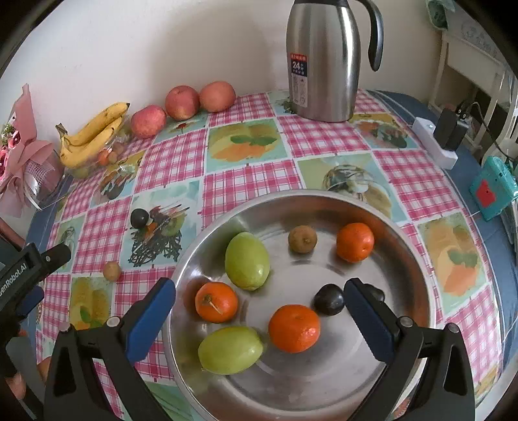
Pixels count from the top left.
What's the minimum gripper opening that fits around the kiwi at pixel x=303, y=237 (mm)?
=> 26 mm.
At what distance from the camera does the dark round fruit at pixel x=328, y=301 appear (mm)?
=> 144 mm.
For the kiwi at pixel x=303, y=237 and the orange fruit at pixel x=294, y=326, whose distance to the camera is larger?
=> The kiwi.
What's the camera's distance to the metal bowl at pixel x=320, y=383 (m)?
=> 0.123 m.
